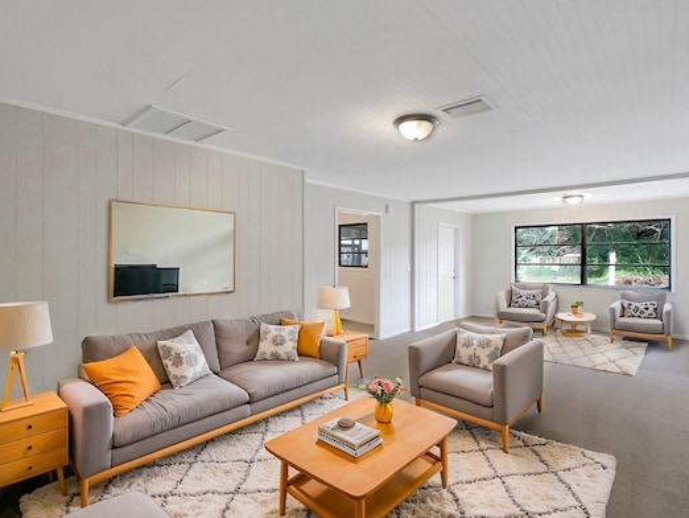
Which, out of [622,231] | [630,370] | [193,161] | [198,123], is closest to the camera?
[198,123]

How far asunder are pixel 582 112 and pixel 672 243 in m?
5.25

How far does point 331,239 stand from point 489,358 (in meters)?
2.80

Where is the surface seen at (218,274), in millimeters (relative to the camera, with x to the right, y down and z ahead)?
(-1208, 143, 3891)

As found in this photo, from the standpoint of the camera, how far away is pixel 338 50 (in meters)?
1.94

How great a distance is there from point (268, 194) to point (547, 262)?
19.9ft

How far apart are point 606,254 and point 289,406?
6598 millimetres

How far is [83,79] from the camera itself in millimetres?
2419

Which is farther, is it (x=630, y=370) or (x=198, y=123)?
(x=630, y=370)

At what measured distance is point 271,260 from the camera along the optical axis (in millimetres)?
4369

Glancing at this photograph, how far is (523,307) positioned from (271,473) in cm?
587

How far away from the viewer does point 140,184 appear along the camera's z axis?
11.1 ft

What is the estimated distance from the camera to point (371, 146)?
355 centimetres

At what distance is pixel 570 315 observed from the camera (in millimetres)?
6315

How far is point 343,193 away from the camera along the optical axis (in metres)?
5.68

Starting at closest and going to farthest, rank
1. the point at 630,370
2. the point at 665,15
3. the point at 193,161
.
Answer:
the point at 665,15 < the point at 193,161 < the point at 630,370

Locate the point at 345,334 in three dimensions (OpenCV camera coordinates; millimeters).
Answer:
(21, 866, 4503)

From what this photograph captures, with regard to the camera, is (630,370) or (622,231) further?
(622,231)

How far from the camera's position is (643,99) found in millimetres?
2373

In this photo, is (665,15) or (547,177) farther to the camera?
(547,177)

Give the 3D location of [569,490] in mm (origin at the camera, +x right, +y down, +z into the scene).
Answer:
(1369, 1404, 2302)

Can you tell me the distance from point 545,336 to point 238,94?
6.14m

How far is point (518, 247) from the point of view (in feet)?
26.5
